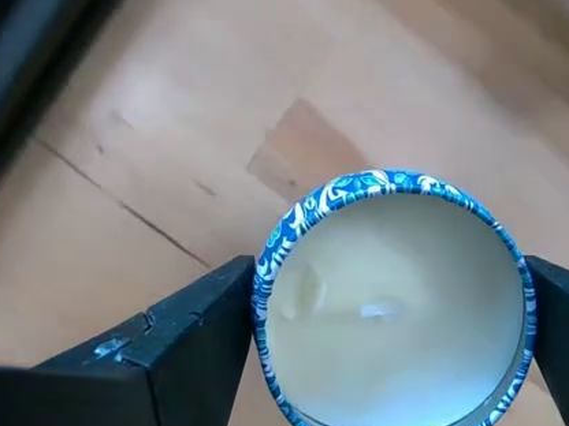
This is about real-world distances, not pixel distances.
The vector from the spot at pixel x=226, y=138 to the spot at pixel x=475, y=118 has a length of 7 centimetres.
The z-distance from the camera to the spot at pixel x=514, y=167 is 12 centimetres.
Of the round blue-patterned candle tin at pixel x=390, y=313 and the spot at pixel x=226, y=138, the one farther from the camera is the spot at pixel x=226, y=138.
